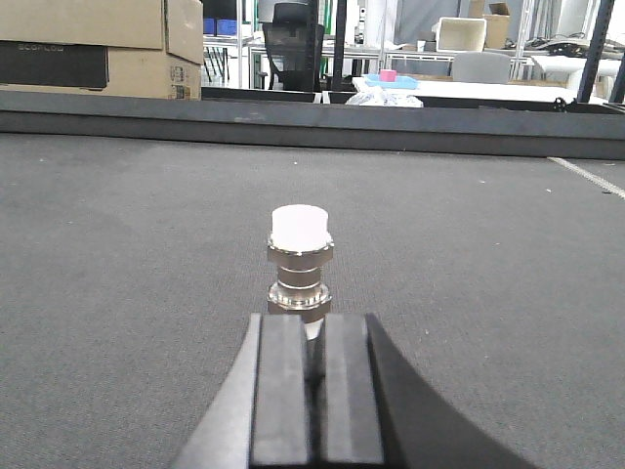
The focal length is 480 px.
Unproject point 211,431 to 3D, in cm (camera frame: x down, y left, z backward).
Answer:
(3.4, 1.6, -7.7)

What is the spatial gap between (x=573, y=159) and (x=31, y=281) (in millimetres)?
892

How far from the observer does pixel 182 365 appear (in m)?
0.34

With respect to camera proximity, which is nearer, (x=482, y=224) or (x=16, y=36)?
(x=482, y=224)

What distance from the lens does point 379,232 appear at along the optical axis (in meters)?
0.58

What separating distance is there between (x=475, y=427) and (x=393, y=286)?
383mm

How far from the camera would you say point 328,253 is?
1.126ft

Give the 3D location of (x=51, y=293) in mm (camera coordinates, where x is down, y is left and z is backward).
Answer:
(66, 228, -426)

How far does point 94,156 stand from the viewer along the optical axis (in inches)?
32.08

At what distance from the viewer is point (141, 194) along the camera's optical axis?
0.66 metres

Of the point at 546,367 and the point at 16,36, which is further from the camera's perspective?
the point at 16,36

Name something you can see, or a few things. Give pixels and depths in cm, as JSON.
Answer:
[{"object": "valve", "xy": [300, 265], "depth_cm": 33.2}]

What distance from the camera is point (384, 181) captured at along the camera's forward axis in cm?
75.8

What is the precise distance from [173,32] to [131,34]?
0.08 metres

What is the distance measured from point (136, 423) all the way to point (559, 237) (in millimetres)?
496

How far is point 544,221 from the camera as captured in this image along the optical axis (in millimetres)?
623

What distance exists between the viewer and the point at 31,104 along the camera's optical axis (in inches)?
35.21
